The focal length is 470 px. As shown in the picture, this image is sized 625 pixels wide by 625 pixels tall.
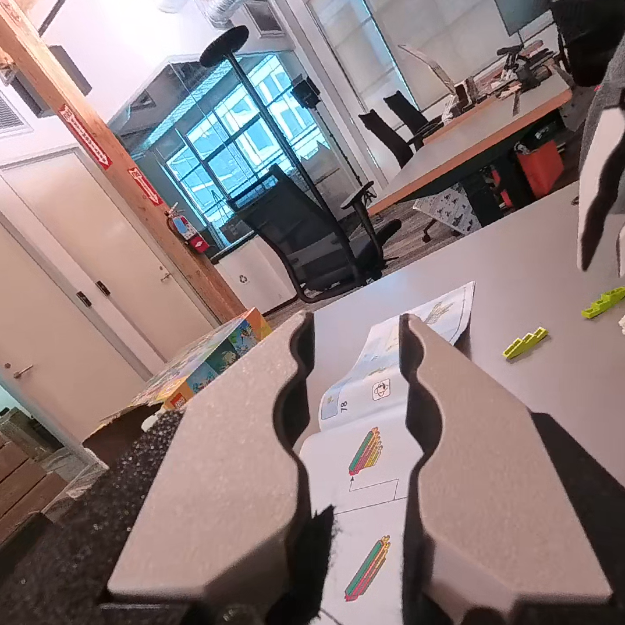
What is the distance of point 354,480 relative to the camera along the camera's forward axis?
0.957ft

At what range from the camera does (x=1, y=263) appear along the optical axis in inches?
165.69

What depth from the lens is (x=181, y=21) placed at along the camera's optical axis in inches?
201.59

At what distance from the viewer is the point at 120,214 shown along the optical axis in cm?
530.1

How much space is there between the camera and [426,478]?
0.075 meters

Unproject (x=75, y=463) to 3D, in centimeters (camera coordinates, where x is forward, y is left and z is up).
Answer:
(399.3, 193.2, -129.2)

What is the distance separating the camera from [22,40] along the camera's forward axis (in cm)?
352.1

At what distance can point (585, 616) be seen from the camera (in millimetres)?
53

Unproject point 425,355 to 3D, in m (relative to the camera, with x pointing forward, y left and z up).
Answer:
(0.111, -0.028, -0.011)

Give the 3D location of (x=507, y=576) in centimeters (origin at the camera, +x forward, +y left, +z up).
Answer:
(5.9, -2.7, -3.7)

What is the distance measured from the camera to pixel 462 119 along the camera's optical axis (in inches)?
105.42

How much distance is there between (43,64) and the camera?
3.566 meters
